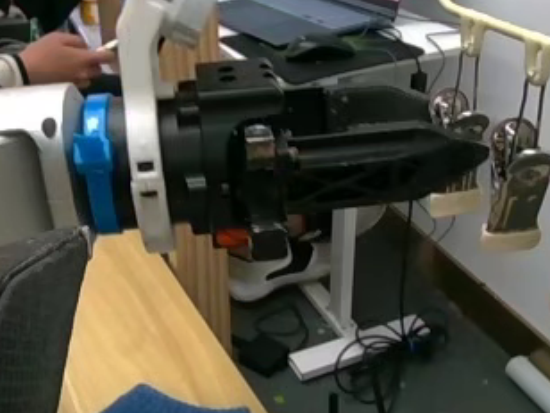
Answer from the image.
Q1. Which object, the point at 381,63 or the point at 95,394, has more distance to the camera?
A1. The point at 381,63

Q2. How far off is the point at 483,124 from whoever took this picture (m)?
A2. Approx. 0.259 m

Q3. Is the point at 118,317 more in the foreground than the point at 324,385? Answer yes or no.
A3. Yes

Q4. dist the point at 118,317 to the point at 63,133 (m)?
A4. Approx. 0.292 m

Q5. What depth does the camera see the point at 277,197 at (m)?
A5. Approx. 0.246 m

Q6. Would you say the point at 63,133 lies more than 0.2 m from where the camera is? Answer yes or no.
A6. Yes

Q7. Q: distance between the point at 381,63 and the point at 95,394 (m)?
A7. Approx. 0.782 m

